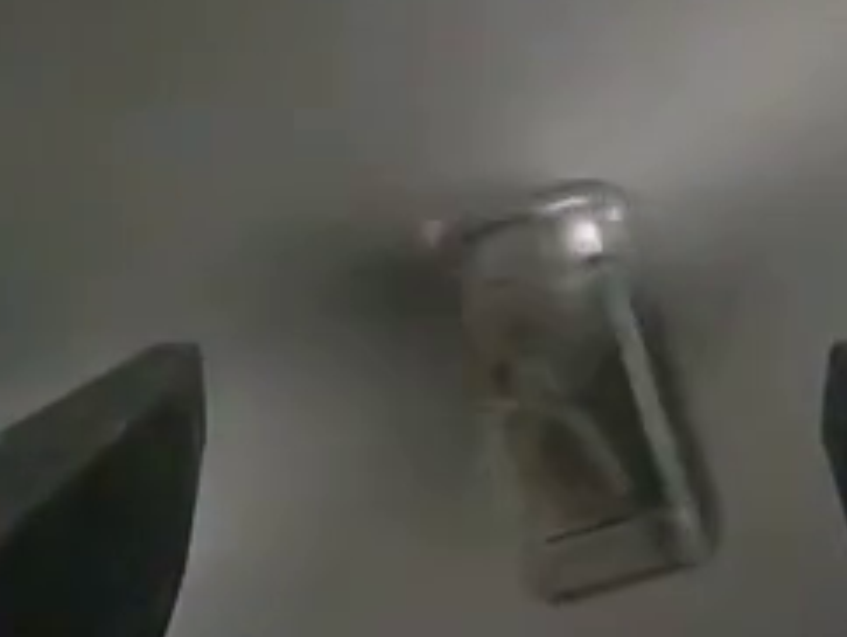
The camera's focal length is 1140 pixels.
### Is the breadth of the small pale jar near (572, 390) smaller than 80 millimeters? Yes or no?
Yes.

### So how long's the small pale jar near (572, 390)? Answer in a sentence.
The actual length of the small pale jar near (572, 390) is close to 87 millimeters.

